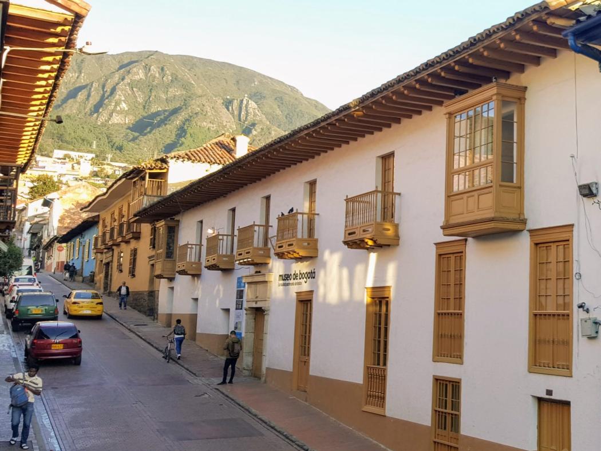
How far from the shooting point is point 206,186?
25.7 meters

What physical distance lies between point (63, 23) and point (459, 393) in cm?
934

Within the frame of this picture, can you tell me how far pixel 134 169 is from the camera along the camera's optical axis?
36312 mm

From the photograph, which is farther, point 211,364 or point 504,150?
point 211,364

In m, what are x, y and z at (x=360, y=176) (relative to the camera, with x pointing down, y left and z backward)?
(-1.18, -1.47, -17.56)

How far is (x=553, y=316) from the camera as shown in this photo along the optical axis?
38.0 feet

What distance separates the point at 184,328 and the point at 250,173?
740 cm

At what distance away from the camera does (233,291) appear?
25.0 metres

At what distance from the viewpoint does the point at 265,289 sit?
73.6 feet

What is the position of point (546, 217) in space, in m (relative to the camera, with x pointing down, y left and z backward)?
(-0.13, -4.04, -11.85)

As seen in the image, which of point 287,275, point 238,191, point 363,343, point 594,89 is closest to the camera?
point 594,89

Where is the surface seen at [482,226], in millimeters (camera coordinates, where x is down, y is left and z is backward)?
(10, -3060, -12180)

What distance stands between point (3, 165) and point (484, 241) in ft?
41.4

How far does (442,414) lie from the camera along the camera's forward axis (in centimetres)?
1379

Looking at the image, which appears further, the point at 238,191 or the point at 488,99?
the point at 238,191

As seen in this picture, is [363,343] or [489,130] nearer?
[489,130]

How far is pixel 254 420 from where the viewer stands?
17.5 metres

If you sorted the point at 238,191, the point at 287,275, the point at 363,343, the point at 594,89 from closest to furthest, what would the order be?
the point at 594,89 < the point at 363,343 < the point at 287,275 < the point at 238,191

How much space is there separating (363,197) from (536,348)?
6056mm

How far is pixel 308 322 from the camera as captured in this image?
19.8 m

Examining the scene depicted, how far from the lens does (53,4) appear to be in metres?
10.9

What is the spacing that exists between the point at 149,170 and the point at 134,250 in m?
6.19

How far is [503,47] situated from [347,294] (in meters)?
7.94
